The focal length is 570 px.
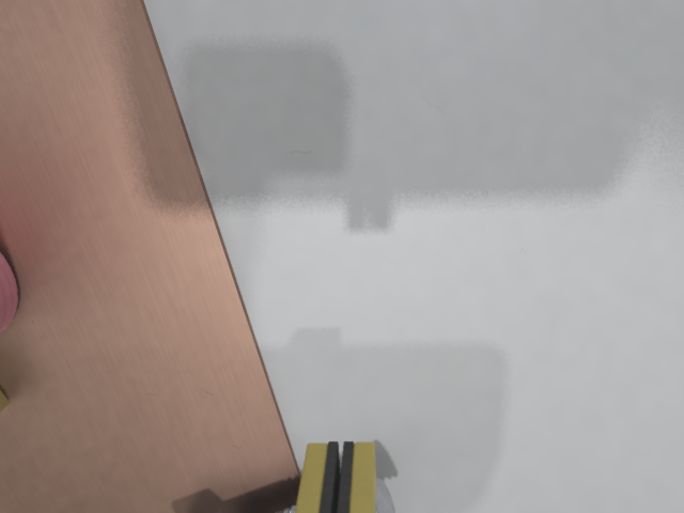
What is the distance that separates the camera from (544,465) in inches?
8.27

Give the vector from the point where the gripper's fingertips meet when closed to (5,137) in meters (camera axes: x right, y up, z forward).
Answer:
(-0.096, 0.074, 0.060)

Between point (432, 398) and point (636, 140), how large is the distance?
0.108 metres

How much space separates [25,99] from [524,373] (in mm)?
176

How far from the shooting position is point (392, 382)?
199 millimetres

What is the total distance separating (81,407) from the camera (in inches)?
8.26

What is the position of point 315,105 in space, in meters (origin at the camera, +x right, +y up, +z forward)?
(-0.007, 0.043, 0.163)

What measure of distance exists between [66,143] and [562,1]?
0.144 m

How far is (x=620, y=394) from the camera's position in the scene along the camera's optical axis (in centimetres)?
19.5

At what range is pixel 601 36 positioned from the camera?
0.150m

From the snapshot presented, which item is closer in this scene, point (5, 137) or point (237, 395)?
point (5, 137)

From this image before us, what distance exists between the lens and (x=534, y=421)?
0.664 feet

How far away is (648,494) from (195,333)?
0.181 metres

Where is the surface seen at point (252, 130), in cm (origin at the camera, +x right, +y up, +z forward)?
(-2.6, 3.6, 16.8)

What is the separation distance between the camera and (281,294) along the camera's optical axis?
189mm

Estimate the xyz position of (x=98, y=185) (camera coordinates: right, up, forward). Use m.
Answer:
(-0.072, 0.021, 0.175)

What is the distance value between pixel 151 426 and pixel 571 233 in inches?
6.32

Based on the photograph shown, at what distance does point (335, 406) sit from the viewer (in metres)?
0.205

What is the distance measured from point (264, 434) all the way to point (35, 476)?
0.297 feet

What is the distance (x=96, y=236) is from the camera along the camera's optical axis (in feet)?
0.598

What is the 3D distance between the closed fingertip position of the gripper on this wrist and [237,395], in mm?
99
